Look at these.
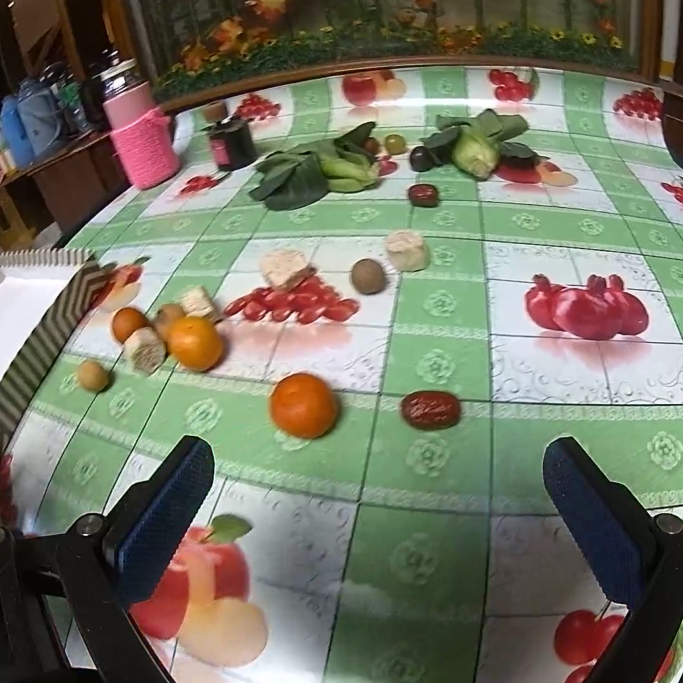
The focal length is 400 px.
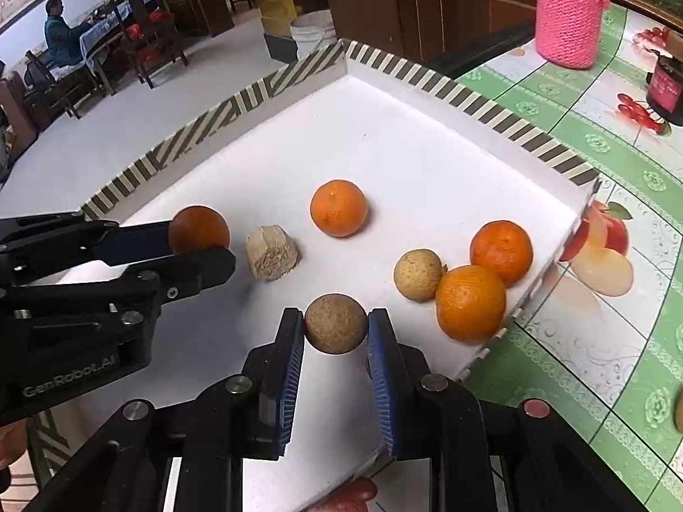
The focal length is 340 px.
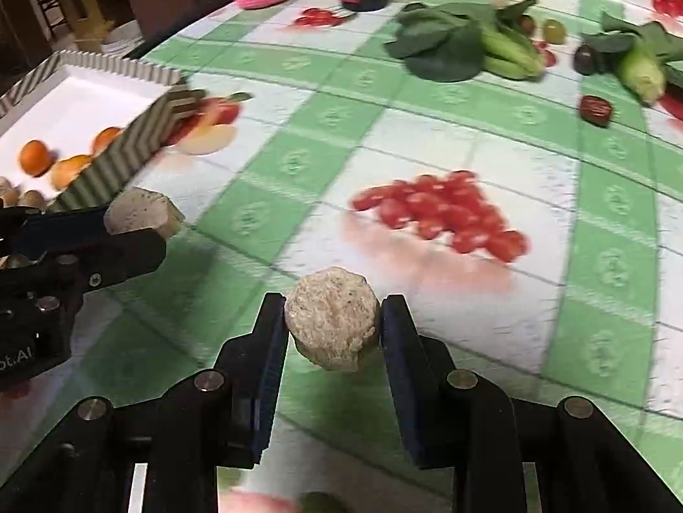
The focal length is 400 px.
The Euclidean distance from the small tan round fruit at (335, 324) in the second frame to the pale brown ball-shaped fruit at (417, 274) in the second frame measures 5 cm.
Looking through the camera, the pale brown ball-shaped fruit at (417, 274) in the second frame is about 15 cm away.
